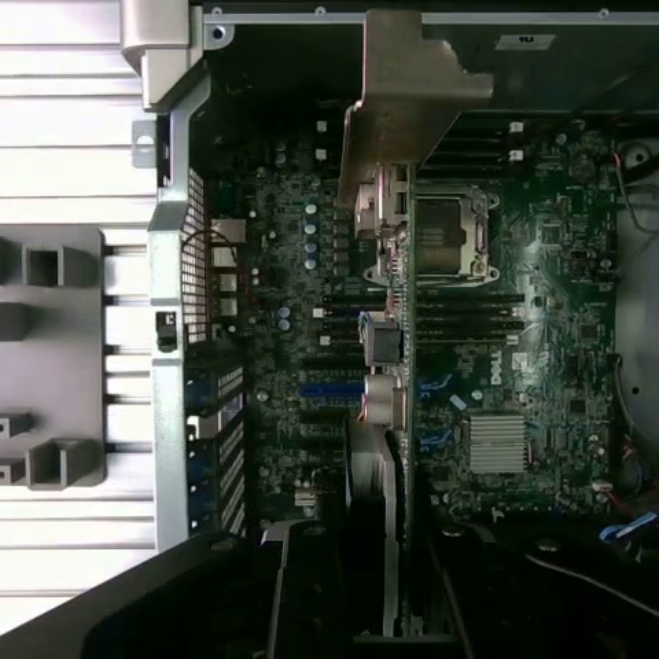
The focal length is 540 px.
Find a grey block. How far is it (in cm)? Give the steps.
Location: (58, 463)
Edges: (26, 464), (95, 464)
Span in the image = 95 − 26 = 69 px
True span ≈ 4.9 cm
Distance from the camera = focal length × true span ÷ span in the image = 540 × 4.9 ÷ 69 = 38.3 cm
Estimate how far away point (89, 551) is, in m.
0.439
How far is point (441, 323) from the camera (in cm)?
41.2
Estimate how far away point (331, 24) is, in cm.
26.0
